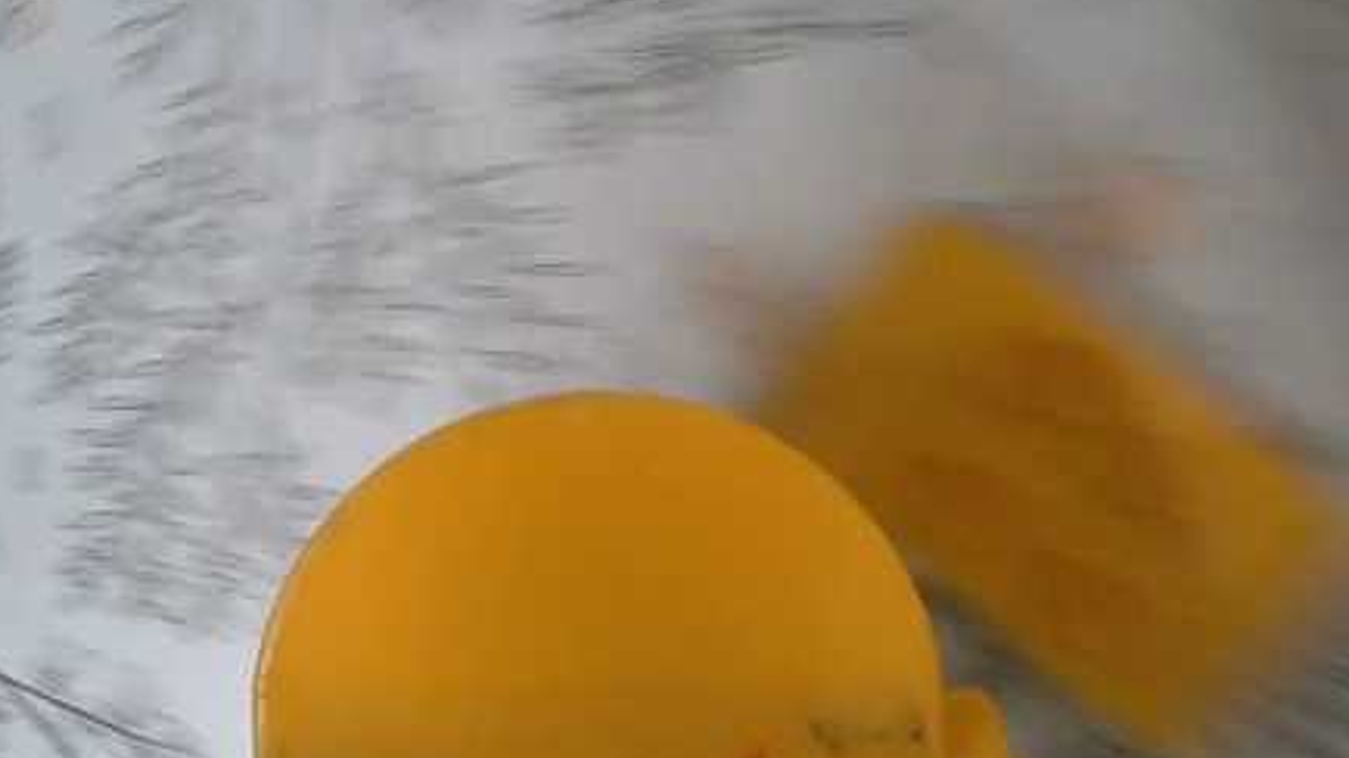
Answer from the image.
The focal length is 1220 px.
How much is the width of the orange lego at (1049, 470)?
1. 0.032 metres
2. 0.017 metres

1. 0.032 metres

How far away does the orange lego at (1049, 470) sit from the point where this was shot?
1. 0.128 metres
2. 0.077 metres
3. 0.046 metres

1. 0.128 metres

